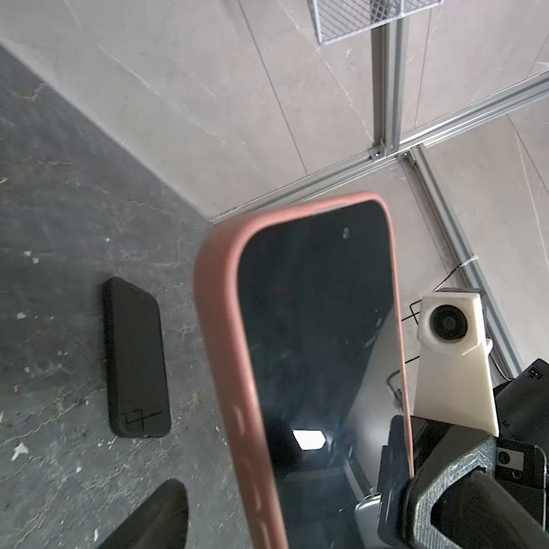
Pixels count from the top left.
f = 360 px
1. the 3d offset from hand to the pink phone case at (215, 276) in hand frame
left by 0.019 meters, then up by 0.062 meters, then back by 0.002 meters
